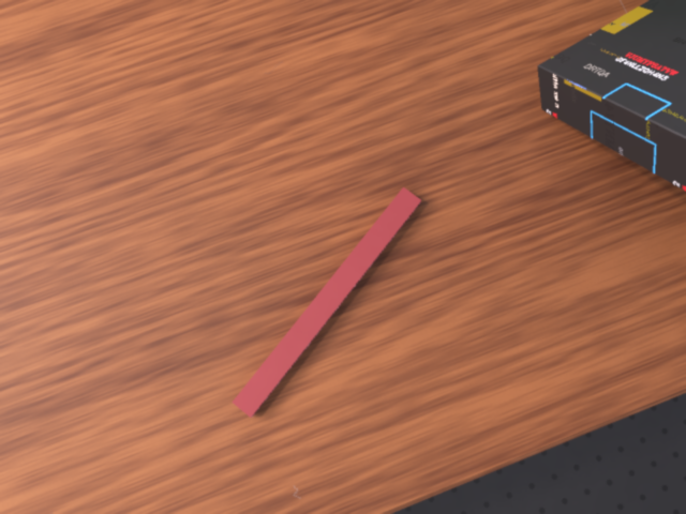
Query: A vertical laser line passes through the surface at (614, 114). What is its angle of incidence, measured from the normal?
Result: ~90 deg
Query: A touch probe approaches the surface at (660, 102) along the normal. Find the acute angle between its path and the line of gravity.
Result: ~37 deg
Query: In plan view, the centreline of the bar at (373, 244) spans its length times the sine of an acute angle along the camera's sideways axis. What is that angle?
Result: ~38 deg
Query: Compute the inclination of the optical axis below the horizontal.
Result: ~79 deg
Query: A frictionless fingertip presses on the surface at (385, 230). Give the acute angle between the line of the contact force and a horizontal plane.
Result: ~90 deg
